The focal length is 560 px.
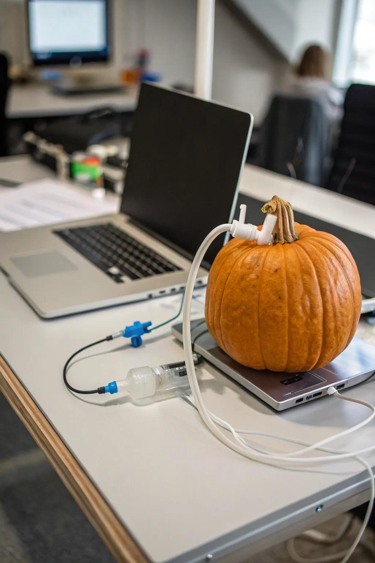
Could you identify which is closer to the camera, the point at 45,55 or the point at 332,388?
the point at 332,388

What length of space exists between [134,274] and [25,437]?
0.90m

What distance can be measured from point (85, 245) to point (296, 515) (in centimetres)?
71

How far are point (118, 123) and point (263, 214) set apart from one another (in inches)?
39.7

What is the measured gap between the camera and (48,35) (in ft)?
10.7

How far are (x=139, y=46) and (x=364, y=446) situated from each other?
12.9ft

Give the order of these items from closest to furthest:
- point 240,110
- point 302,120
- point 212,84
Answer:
point 240,110 → point 302,120 → point 212,84

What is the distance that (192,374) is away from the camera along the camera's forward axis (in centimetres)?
69

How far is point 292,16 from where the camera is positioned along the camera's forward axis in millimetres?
4359

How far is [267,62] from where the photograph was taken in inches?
181

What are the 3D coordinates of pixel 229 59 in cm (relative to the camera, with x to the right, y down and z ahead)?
(33, -175, 445)

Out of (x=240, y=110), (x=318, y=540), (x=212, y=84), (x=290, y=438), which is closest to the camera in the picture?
(x=290, y=438)

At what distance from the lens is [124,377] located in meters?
0.76

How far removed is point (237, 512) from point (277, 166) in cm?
242

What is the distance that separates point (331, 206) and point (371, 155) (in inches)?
32.6

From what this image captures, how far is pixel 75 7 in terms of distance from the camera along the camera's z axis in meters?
3.31

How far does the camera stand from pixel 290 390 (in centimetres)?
71

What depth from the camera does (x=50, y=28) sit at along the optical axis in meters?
3.27

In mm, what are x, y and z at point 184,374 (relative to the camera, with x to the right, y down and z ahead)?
(-5, 123, 749)

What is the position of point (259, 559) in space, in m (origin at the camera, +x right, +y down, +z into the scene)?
(0.16, 0.61, 1.24)

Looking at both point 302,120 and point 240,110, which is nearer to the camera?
point 240,110

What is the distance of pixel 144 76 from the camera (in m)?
3.60

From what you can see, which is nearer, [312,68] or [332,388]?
[332,388]
